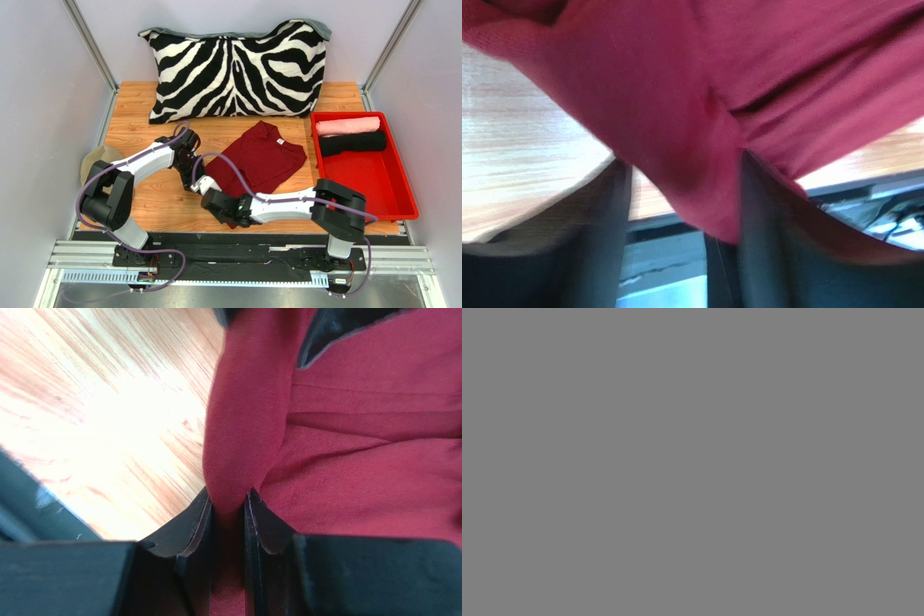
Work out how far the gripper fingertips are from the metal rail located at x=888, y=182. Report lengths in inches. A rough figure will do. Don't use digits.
thirteen inches

